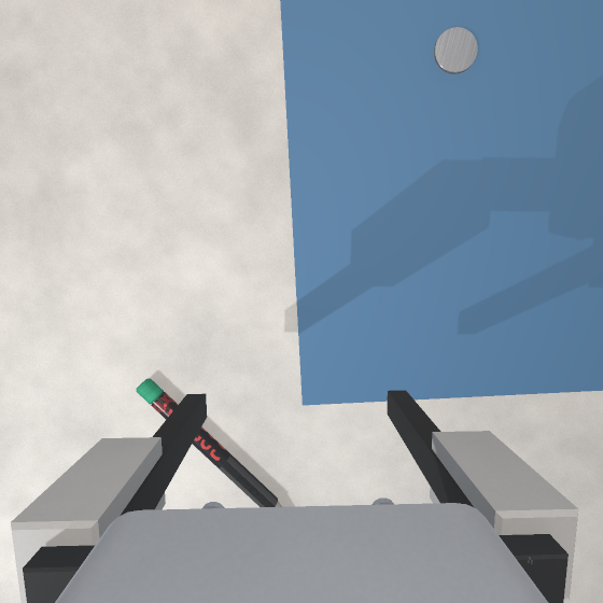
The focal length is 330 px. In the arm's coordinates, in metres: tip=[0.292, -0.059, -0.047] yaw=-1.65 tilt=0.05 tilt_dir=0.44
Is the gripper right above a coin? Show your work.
Coin: at (456, 50)
Spot straight below the gripper: (298, 371)
Offset right in the picture ≈ 0.092 m
Offset up in the picture ≈ 0.189 m
Picture right, in the arm's axes = (cos(yaw), sin(yaw)) = (cos(-1.65), sin(-1.65)) = (-0.079, -0.997)
Picture up, in the arm's axes = (-sin(yaw), cos(yaw)) = (0.997, -0.079)
Move = offset right × picture right + offset up × picture up = 0.092 × (-0.079, -0.997) + 0.189 × (0.997, -0.079) = (0.181, -0.107) m
Goal = tip + move = (0.292, -0.059) + (0.181, -0.107) = (0.473, -0.166) m
Distance to move = √(0.181² + (-0.107)²) = 0.210 m
Lined up (within 0.02 m)? 0.210 ≥ 0.02, so no
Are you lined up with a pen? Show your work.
Pen: at (212, 449)
Spot straight below the gripper: (298, 371)
Offset right in the picture ≈ -0.054 m
Offset up in the picture ≈ -0.045 m
Picture right, in the arm's axes = (cos(yaw), sin(yaw)) = (cos(-1.65), sin(-1.65)) = (-0.079, -0.997)
Picture up, in the arm's axes = (-sin(yaw), cos(yaw)) = (0.997, -0.079)
Move = offset right × picture right + offset up × picture up = -0.054 × (-0.079, -0.997) + (-0.045) × (0.997, -0.079) = (-0.041, 0.057) m
Goal = tip + move = (0.292, -0.059) + (-0.041, 0.057) = (0.251, -0.002) m
Distance to move = √((-0.041)² + 0.057²) = 0.070 m
Lined up (within 0.02 m)? 0.070 ≥ 0.02, so no
